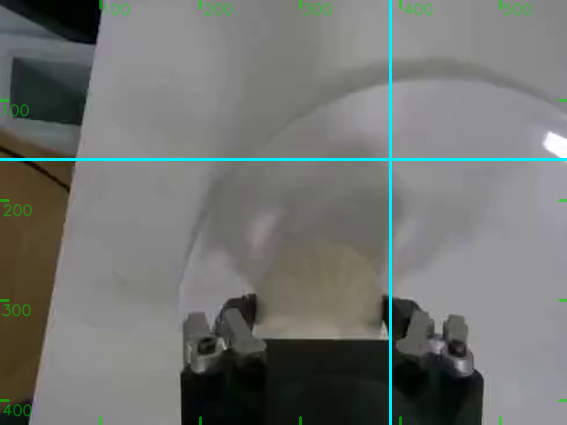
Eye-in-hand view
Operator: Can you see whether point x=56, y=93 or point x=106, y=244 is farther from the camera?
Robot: point x=56, y=93
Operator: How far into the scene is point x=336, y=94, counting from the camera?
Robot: roughly 10.4 inches
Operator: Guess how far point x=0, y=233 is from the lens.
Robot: roughly 43.6 inches
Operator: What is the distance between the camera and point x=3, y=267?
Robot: roughly 43.7 inches
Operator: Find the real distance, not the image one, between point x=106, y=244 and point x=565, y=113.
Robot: roughly 12.8 inches
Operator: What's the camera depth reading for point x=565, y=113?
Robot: roughly 9.8 inches
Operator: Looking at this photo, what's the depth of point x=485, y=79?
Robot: roughly 10.2 inches
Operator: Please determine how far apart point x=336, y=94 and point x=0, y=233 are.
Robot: roughly 47.0 inches
